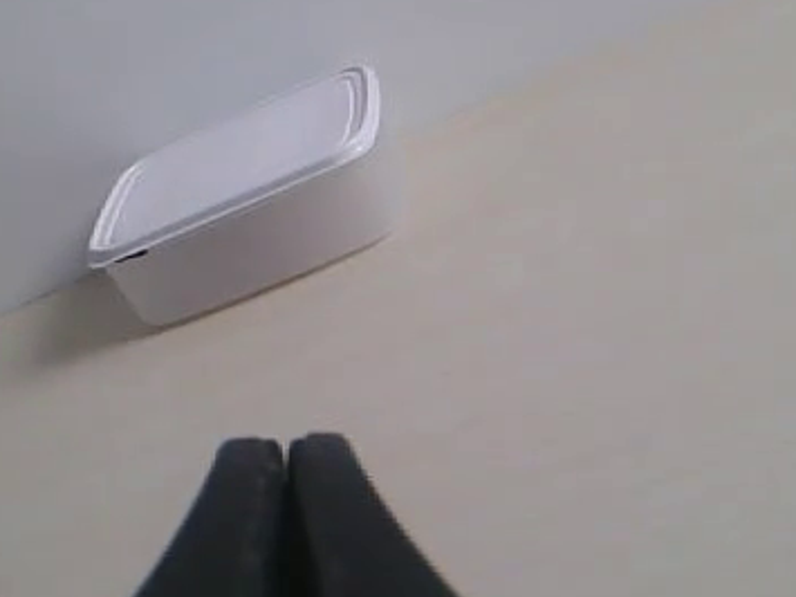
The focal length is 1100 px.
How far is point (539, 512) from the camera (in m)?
0.398
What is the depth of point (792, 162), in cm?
49.6
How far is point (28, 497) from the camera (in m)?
0.578
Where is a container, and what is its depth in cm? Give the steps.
Location: (283, 187)
Edges: (96, 269), (382, 145)
Size in the image = sqrt((382 - 96)**2 + (269 - 145)**2) = 312 px
Physical size ~ 17.9 cm
Distance = focal length * physical size / size in the image = 1100 * 17.9 / 312 = 63.1 cm
